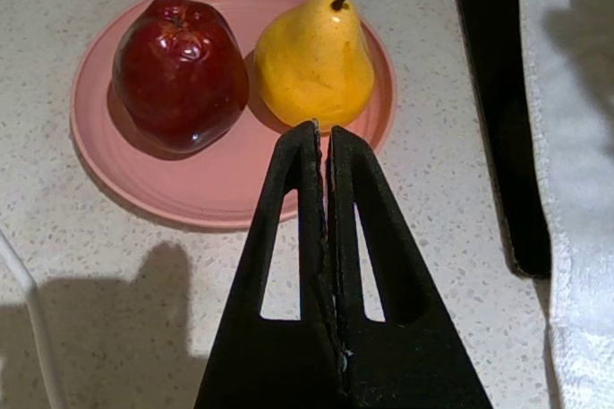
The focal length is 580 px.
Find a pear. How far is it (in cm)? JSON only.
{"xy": [311, 57], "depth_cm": 31.9}
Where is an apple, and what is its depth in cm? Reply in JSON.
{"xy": [180, 80], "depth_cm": 30.4}
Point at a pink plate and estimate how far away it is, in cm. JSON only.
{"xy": [200, 189], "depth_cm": 35.1}
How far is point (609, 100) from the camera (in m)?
0.385
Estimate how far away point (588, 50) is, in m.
0.408
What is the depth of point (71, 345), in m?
0.307
